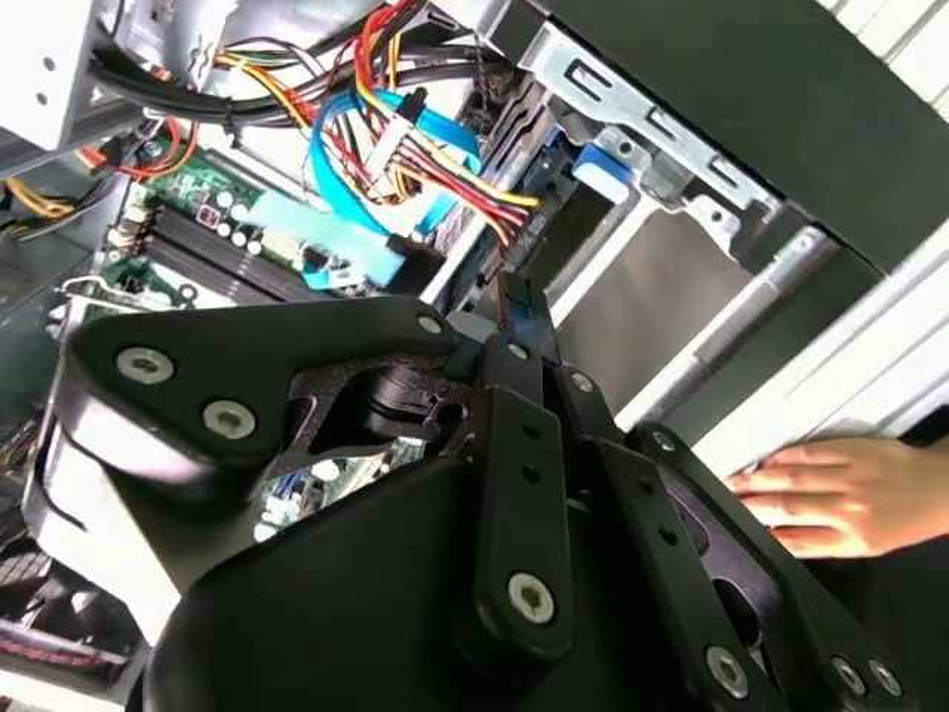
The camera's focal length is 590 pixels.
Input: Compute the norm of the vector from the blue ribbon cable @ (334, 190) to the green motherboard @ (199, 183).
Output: 211 mm
